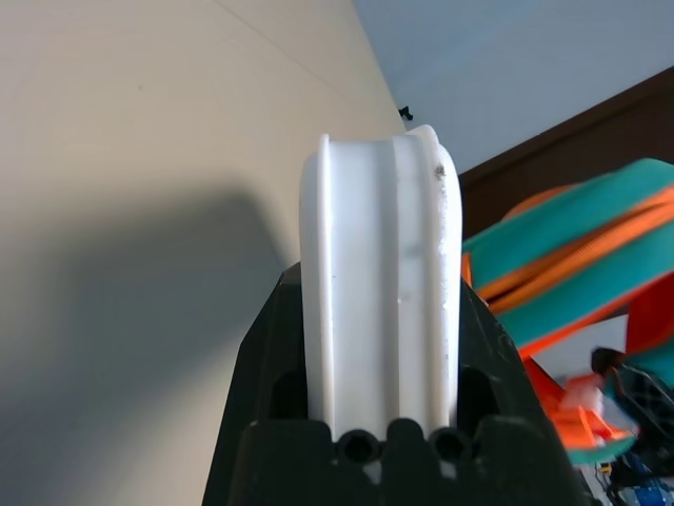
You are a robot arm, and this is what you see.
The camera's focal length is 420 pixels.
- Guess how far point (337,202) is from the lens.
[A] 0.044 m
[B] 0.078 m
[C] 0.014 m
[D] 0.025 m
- B
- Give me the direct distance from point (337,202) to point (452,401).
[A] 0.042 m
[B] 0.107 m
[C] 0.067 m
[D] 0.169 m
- A
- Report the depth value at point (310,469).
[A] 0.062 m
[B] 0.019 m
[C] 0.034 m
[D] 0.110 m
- A
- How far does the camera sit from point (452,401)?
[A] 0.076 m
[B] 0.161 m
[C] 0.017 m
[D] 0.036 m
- A
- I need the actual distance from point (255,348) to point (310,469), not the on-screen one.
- 0.031 m
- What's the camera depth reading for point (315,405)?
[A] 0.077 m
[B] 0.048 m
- A
